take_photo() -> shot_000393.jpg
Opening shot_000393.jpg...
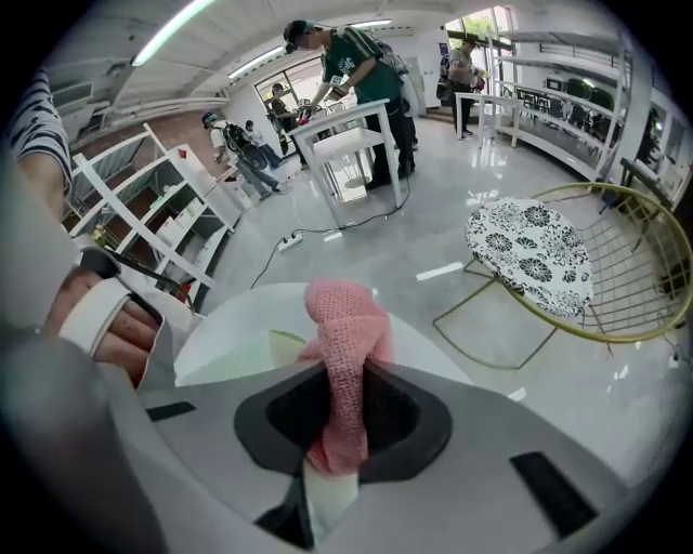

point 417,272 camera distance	0.91 m.
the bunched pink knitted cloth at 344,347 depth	0.09 m.
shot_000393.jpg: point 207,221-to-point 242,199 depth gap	0.73 m.
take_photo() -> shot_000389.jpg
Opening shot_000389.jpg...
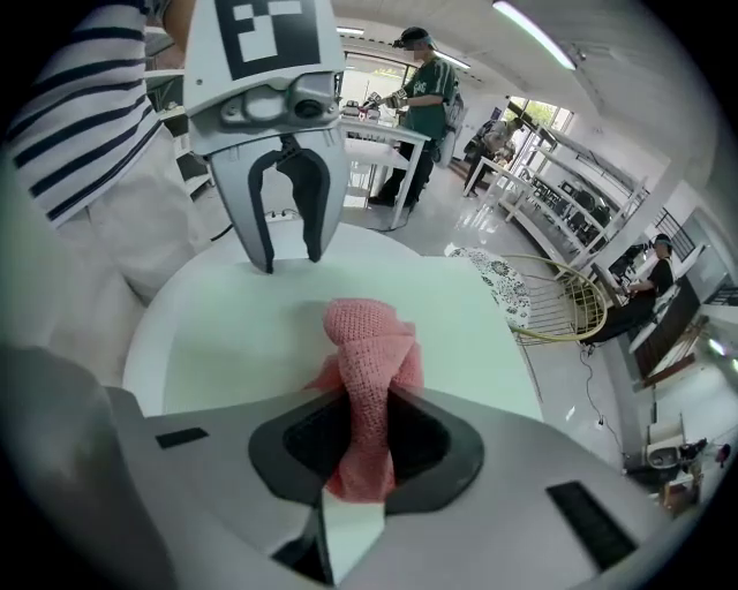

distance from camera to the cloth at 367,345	0.10 m.
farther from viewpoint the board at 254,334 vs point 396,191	Point 396,191.
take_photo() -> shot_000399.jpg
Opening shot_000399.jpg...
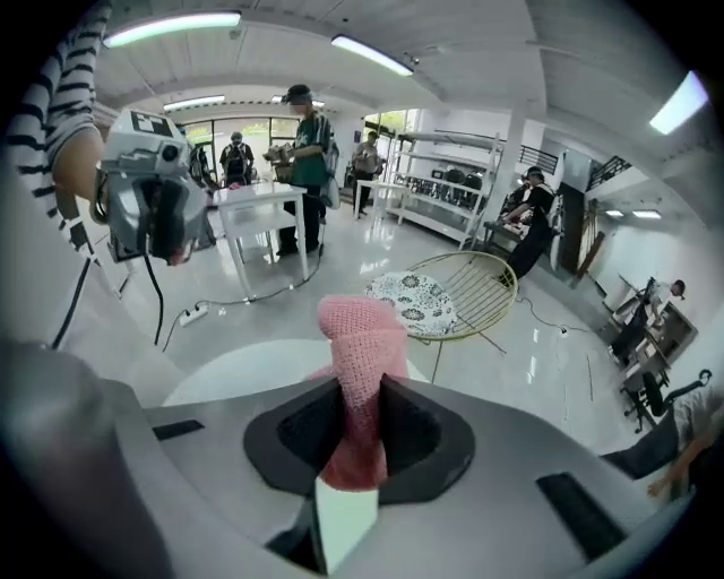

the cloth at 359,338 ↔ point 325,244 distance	2.19 m.
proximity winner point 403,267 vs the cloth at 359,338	The cloth at 359,338.
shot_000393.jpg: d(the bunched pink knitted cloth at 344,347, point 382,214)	1.34 m.
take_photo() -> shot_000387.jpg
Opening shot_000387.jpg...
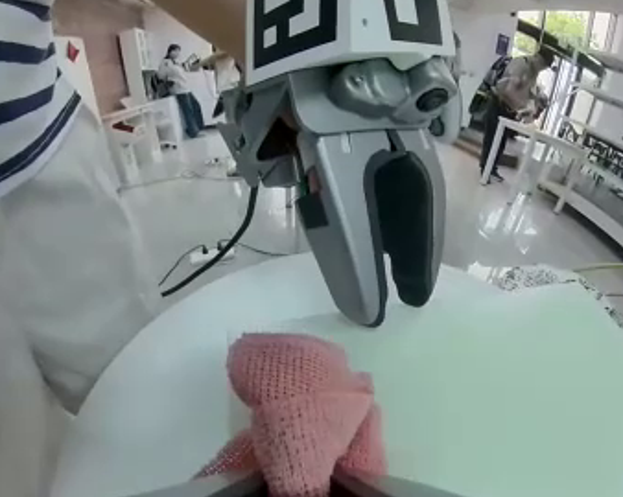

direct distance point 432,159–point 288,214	1.80 m.
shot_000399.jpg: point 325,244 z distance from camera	2.14 m.
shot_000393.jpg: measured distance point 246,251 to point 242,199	1.68 m.
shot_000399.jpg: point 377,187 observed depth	2.71 m.
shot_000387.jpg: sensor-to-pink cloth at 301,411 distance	0.08 m.
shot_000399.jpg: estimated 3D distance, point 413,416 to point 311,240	1.98 m.
